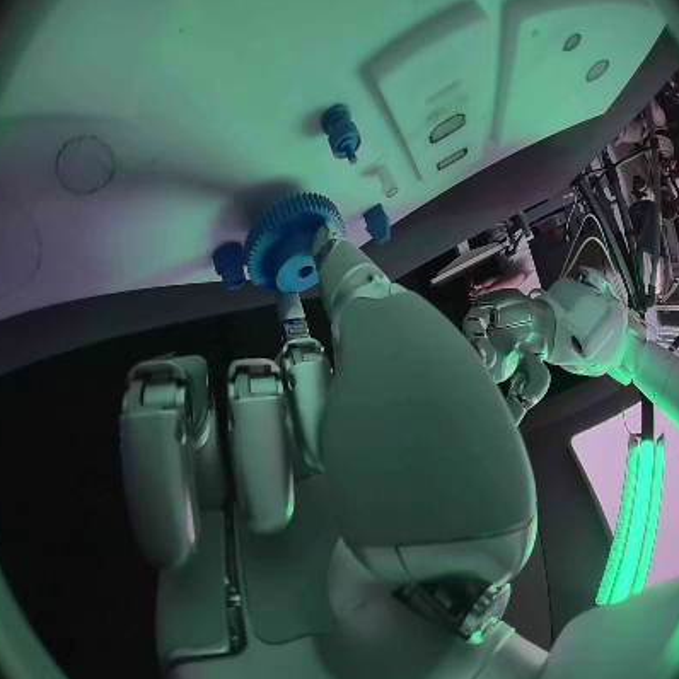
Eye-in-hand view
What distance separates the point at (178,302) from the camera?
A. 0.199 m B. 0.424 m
A
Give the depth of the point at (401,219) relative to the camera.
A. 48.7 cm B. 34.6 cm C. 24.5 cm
C
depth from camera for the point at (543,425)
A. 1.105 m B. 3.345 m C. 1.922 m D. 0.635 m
C
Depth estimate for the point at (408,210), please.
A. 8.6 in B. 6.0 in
A
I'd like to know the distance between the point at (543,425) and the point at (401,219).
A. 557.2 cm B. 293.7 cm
B
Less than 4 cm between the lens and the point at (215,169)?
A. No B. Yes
A
